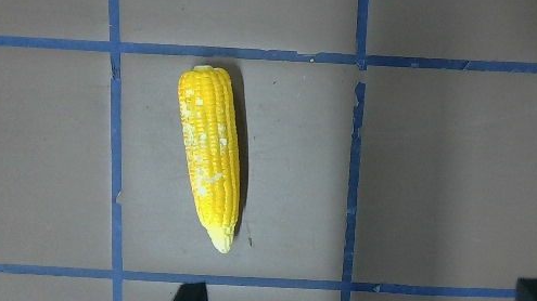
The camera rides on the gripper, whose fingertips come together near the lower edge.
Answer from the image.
The approach depth from the fingertips to the corn at (x=205, y=99) is about 11.4 in.
Lining my fingers up with the corn at (x=205, y=99) takes a sideways move of 4.5 in to the left.
In the eye-in-hand camera, the up/down gap between the gripper's aim and the corn at (x=205, y=99) is 1.4 in up.
